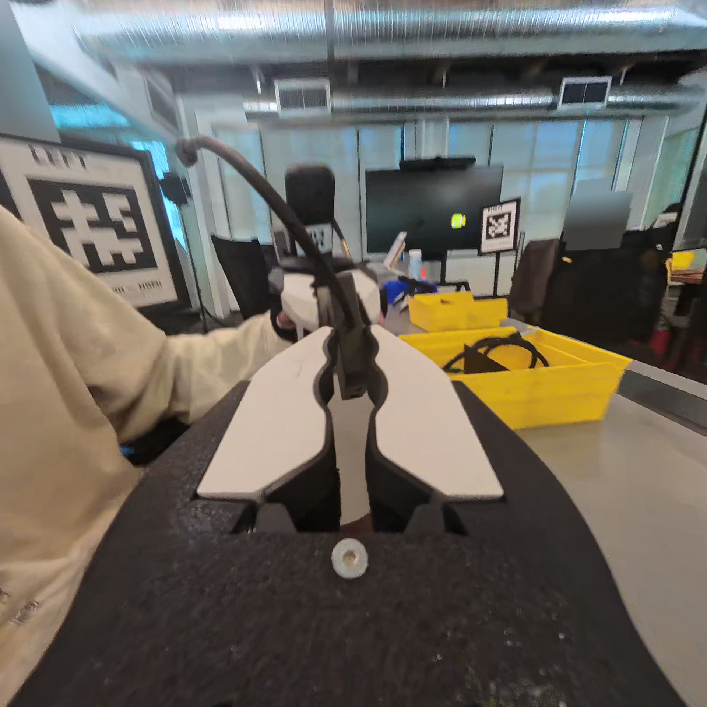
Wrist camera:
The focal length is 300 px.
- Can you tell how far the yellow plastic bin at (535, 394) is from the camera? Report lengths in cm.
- 42.0 centimeters
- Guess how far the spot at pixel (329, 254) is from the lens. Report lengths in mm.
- 317 millimeters
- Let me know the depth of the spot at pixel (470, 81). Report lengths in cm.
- 415.5 centimeters
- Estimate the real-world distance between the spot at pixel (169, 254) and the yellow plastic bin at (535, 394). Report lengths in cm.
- 73.7 centimeters
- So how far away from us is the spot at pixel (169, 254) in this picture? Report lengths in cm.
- 63.4 centimeters
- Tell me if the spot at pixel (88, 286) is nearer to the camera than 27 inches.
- Yes
